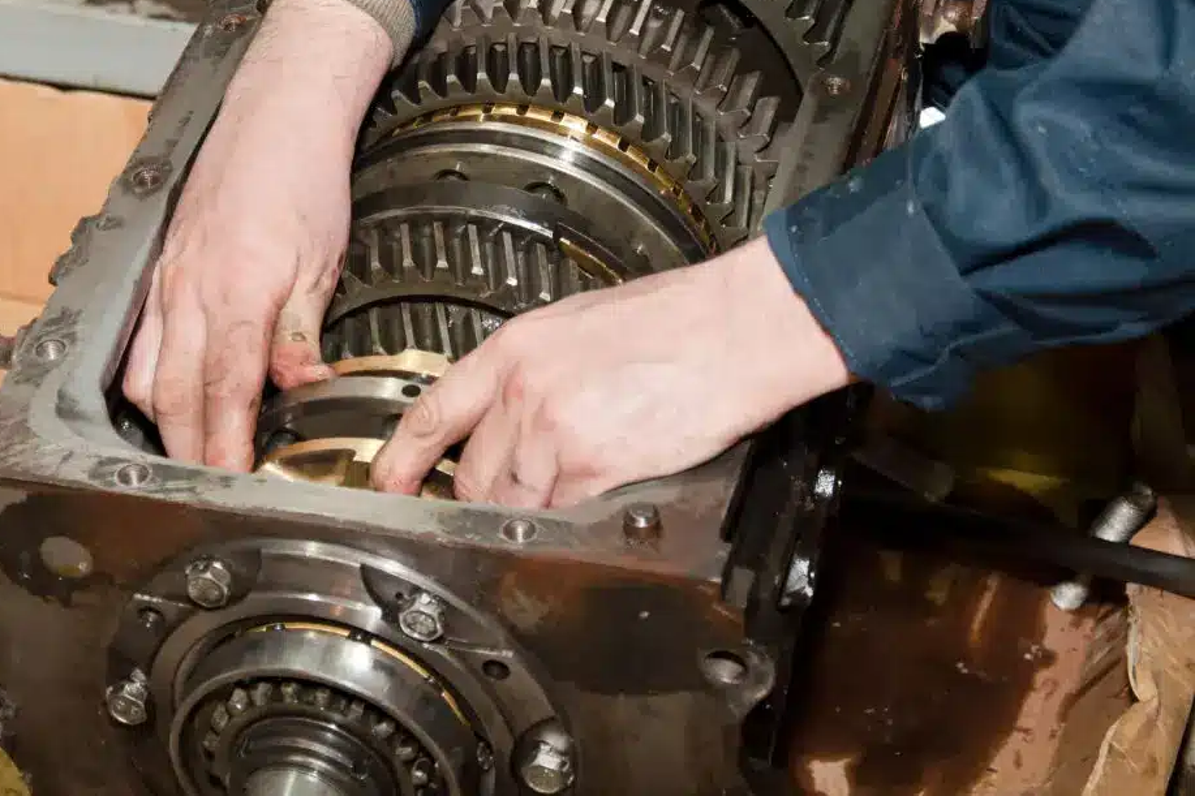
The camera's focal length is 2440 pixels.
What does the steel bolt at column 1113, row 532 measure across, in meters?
My estimate is 0.02m.
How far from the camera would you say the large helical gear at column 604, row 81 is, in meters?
It's roughly 1.10m from the lens.
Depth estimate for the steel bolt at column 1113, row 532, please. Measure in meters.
Close to 1.31m.
